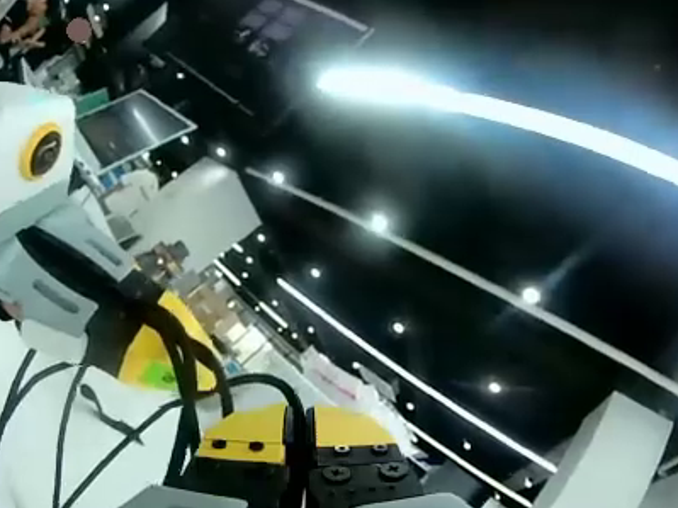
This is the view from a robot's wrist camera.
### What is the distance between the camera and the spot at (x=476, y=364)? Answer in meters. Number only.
3.98

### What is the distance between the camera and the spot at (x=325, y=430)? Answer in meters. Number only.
0.09

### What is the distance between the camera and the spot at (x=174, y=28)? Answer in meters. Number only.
0.83

